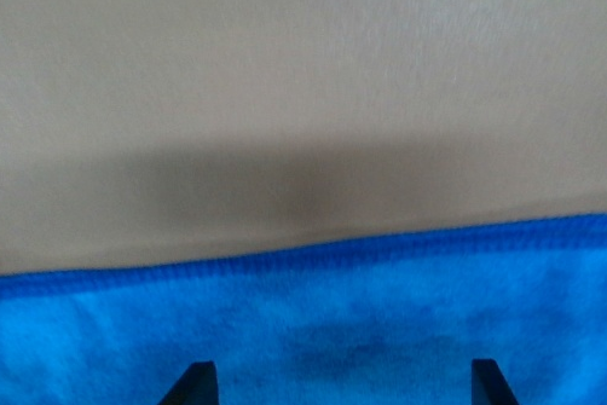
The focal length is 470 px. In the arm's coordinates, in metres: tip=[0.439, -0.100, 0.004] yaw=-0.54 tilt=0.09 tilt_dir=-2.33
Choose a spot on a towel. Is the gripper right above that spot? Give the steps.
Towel: at (385, 310)
Where the gripper would land: (346, 358)
Gap right in the picture ≈ 0.014 m
Gap up in the picture ≈ 0.019 m
Picture right, in the arm's axes = (cos(yaw), sin(yaw)) = (cos(-0.54), sin(-0.54)) = (0.858, -0.514)
Picture up, in the arm's axes = (-sin(yaw), cos(yaw)) = (0.514, 0.858)
Move = gap right × picture right + gap up × picture up = 0.014 × (0.858, -0.514) + 0.019 × (0.514, 0.858) = (0.022, 0.009) m
New position = tip + move = (0.439, -0.100) + (0.022, 0.009) = (0.461, -0.091) m
Distance to move = √(0.022² + 0.009²) = 0.024 m
Lined up (within 0.02 m)? 0.024 ≥ 0.02, so no
